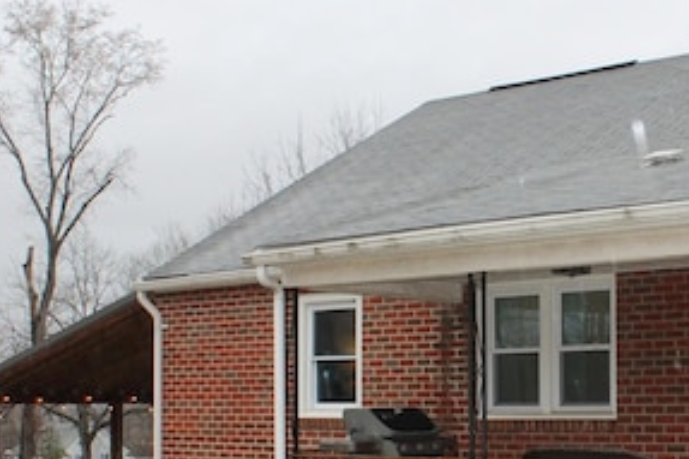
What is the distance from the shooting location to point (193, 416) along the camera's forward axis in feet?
47.1

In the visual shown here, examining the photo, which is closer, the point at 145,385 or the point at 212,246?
the point at 212,246

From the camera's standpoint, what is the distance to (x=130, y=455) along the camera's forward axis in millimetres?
56466

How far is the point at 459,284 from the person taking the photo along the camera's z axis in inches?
454

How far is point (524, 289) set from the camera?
38.0ft

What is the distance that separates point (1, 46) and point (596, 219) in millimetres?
30469

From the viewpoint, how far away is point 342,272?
1001 cm

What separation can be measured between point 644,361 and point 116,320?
7.09 meters

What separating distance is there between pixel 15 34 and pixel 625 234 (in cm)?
3069

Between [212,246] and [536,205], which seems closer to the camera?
[536,205]

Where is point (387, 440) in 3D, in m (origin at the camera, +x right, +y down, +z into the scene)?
(0.37, 1.84, 10.57)

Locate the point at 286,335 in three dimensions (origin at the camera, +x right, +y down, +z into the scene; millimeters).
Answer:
(-482, 899, 10446)

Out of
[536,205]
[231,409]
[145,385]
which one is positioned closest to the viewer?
[536,205]

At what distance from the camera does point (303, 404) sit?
1347 cm

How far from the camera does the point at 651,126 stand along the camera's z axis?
41.9 feet

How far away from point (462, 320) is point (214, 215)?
33157mm

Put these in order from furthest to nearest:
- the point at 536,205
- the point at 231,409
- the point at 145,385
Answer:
1. the point at 145,385
2. the point at 231,409
3. the point at 536,205

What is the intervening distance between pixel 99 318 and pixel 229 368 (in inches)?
79.2

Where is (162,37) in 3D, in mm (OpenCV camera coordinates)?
(-5297, -5627, 37519)

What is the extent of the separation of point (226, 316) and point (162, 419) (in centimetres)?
162

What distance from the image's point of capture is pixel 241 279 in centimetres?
1357

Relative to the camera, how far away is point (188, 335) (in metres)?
14.5
